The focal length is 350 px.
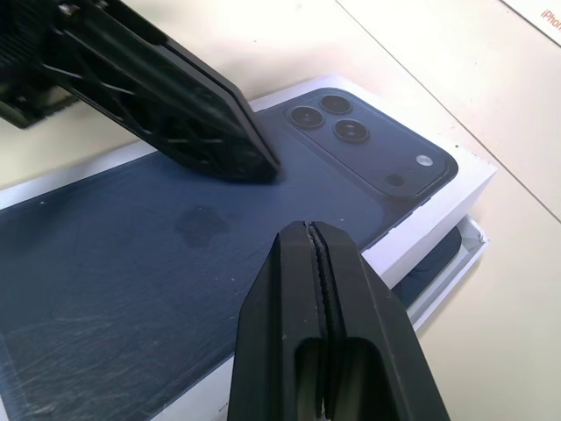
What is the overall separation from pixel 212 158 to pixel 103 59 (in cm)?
4.5

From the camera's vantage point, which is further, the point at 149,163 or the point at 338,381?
the point at 149,163

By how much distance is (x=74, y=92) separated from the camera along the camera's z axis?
0.354 ft

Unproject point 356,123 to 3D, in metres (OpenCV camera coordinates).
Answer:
(0.037, -0.040, 0.159)

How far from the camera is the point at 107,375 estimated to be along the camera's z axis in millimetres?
81

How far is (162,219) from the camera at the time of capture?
0.11 meters

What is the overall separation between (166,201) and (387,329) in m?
0.08

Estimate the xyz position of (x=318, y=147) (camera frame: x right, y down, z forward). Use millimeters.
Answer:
(18, -26, 145)

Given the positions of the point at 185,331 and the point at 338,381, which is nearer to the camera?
the point at 338,381

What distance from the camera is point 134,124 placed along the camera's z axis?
0.12 m

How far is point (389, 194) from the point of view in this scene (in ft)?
0.43

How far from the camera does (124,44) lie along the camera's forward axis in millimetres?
99

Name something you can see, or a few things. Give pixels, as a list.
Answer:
- white box (465, 257)
- dark blue phone (436, 253)

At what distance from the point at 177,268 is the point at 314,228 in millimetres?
43

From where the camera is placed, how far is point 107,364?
0.08 m

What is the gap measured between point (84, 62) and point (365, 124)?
114 millimetres

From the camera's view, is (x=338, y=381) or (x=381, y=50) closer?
(x=338, y=381)

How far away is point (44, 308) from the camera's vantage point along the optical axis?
9.1 cm
